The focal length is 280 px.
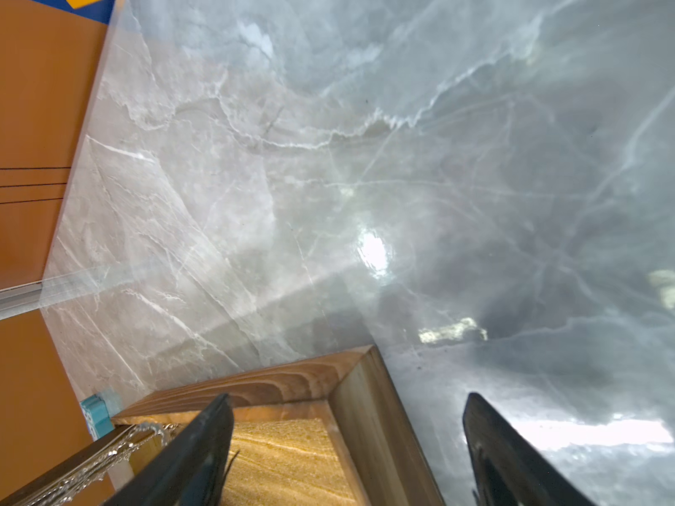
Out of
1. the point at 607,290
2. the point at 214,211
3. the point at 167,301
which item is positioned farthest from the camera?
the point at 167,301

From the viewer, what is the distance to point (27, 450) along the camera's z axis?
537 mm

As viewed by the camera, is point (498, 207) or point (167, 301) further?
point (167, 301)

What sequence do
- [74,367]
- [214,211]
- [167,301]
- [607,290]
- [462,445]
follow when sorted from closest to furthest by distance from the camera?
[607,290] < [462,445] < [214,211] < [167,301] < [74,367]

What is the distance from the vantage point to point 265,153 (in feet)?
0.465

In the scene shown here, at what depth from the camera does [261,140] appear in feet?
0.465

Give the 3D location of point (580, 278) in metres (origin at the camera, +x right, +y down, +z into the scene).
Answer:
(0.072, 0.007, 0.081)

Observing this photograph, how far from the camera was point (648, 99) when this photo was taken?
65 millimetres

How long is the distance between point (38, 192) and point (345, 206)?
0.464 m

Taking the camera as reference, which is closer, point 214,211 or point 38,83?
point 214,211

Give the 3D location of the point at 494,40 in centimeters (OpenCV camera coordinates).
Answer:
(4.6, -5.8, 8.0)

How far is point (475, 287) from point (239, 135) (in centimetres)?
13.2

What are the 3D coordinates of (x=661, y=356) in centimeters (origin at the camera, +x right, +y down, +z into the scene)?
(8.9, 2.6, 7.5)

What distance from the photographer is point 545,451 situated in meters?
0.098

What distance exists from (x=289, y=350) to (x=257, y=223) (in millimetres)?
70

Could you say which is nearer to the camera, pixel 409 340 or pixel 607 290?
pixel 607 290

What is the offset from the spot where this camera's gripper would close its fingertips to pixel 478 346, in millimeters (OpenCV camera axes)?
(48, -17, 7)

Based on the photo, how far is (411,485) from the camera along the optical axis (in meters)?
0.115

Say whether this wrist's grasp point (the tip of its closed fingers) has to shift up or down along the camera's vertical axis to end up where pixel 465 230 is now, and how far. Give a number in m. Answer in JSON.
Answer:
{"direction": "up", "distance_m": 0.056}

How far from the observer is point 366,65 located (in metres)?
0.103

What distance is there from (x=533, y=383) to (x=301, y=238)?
4.25 inches

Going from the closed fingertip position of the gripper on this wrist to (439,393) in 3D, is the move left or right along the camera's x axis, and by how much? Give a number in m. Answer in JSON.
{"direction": "right", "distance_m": 0.038}

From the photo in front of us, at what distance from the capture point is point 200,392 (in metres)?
0.207

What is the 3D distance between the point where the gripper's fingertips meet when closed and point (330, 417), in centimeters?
0.9

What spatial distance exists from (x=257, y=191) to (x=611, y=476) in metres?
0.174

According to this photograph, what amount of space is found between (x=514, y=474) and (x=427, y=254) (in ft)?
0.206

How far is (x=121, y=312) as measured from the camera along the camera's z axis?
12.40 inches
